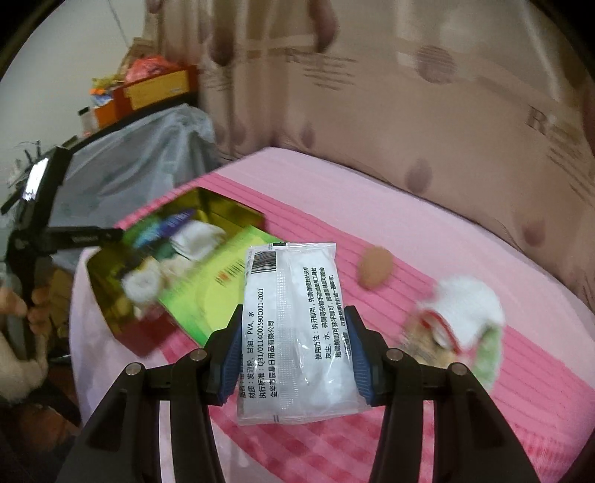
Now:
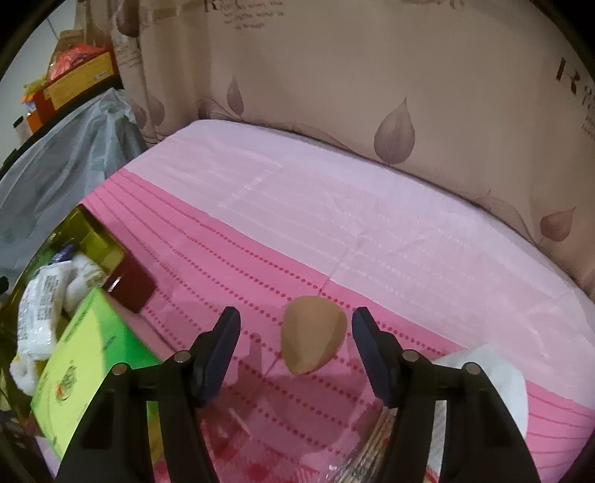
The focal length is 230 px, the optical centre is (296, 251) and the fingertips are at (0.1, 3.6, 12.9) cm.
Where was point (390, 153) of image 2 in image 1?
[416, 185]
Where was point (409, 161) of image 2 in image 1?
[429, 191]
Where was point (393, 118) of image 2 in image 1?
[419, 161]
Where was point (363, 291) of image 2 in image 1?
[402, 258]
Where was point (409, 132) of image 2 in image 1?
[429, 170]
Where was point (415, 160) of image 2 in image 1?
[432, 191]
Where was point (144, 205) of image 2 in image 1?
[246, 199]
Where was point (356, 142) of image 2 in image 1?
[393, 176]
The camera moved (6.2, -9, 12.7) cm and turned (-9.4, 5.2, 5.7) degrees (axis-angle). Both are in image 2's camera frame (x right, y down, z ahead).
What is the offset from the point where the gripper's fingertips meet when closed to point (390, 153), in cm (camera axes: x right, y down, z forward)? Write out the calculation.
Same point in image 1: (416, 185)
Lens distortion: too large to triangulate
Estimated depth ≈ 27.2 cm
Right of the camera ≈ 12.6 cm
Down from the camera ≈ -13.3 cm
Offset = (right, down, depth) - fingertips = (12.6, -13.3, 27.2) - (0.1, 3.6, 12.9) = (12.5, -16.9, 14.3) cm
Would the fingertips close on that exact spot? no
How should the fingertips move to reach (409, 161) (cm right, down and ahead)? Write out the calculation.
Same point in image 1: (429, 191)
Lens distortion: too large to triangulate
Estimated depth ≈ 26.4 cm
Right of the camera ≈ 15.1 cm
Down from the camera ≈ -12.2 cm
Offset = (right, down, depth) - fingertips = (15.1, -12.2, 26.4) - (0.1, 3.6, 12.9) = (15.0, -15.8, 13.5) cm
Would the fingertips close on that exact spot? no
